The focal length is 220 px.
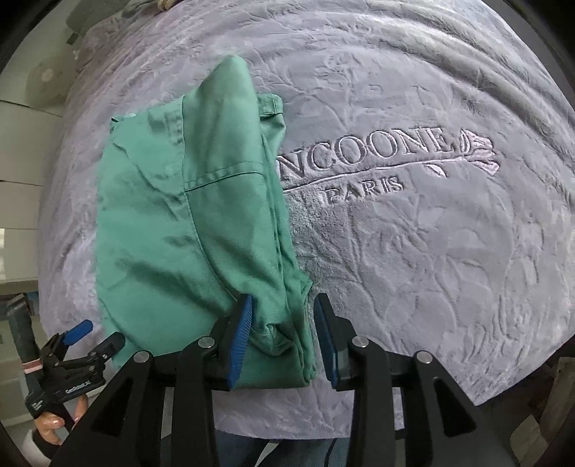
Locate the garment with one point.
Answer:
(187, 223)

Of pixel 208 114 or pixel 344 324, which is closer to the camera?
pixel 344 324

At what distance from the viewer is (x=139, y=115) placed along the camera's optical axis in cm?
20.2

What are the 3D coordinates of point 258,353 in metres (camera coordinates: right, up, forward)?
(-0.016, -0.074, 0.132)

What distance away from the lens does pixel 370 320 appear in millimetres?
131

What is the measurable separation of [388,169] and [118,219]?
254 millimetres

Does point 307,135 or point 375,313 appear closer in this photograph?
point 375,313

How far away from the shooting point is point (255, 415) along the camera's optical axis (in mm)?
150

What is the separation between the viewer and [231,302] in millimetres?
137

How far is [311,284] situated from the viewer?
0.487 feet

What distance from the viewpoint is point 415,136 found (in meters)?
0.138

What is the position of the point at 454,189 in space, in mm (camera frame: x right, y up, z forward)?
(126, 38, 122)

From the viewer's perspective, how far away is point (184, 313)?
0.152m

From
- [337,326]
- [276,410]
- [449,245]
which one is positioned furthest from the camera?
[276,410]

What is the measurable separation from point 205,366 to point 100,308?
211mm

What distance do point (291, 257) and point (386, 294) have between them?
0.222 ft

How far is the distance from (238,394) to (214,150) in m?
0.198

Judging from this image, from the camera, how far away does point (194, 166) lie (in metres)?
0.153

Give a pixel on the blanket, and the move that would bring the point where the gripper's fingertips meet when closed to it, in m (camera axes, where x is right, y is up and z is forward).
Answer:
(431, 251), offset (0.098, 0.030, -0.006)
